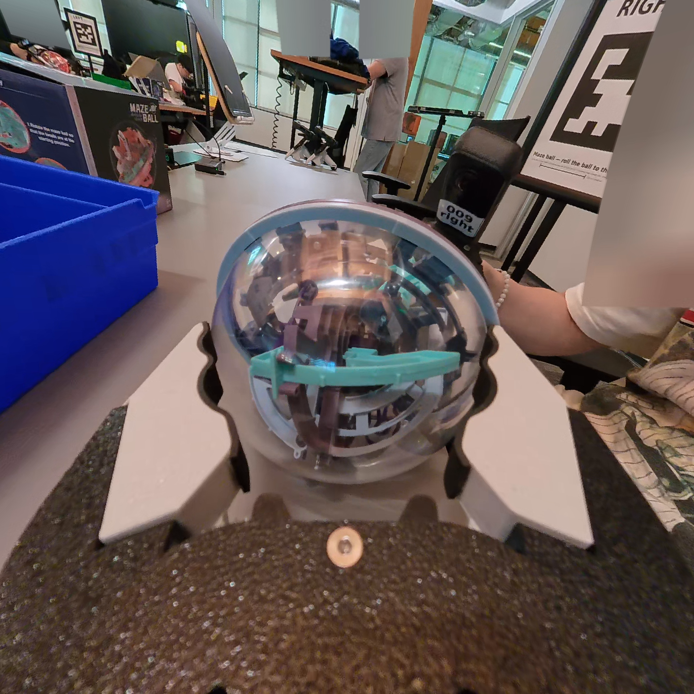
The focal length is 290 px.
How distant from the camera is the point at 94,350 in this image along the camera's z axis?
0.249m

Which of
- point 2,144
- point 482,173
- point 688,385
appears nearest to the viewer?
point 482,173

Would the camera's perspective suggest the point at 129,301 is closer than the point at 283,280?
No

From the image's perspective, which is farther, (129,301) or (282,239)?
(129,301)

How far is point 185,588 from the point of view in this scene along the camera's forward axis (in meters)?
0.045

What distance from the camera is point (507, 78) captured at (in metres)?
3.821

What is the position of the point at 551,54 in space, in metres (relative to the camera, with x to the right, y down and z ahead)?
(2.013, -2.891, 2.873)

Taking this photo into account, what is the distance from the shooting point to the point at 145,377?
23.8cm

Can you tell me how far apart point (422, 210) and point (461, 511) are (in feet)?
3.197

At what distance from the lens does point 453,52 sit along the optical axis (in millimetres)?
4992

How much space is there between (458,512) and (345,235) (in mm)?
198

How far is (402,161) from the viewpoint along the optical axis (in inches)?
185.85

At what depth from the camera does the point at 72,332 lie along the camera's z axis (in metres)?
0.230

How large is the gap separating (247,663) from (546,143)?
83.8 centimetres

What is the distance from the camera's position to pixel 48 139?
35.4 centimetres

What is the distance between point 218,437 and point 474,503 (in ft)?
0.209

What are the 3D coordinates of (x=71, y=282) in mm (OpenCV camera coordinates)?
(-204, -48, 215)

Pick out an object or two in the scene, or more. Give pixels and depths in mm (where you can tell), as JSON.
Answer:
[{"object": "maze ball", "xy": [349, 338], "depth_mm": 123}, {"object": "product box", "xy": [124, 142], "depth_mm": 412}, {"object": "grey table", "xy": [262, 176]}]
